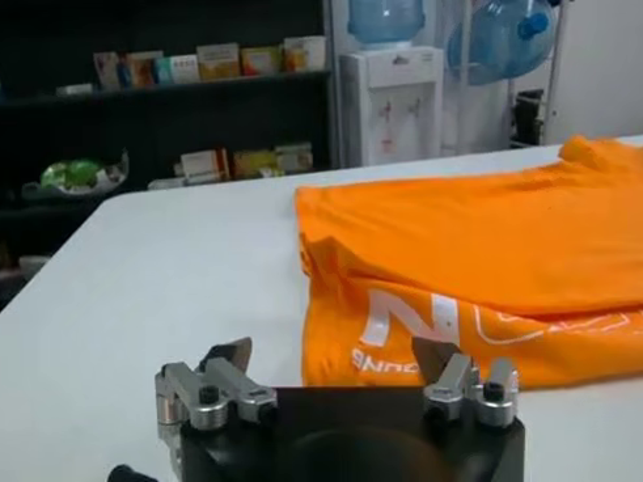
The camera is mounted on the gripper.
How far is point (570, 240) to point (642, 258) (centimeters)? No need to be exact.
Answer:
5
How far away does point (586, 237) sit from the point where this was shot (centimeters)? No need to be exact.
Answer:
36
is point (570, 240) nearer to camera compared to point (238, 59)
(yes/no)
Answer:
yes
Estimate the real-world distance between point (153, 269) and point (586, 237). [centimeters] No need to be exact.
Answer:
37
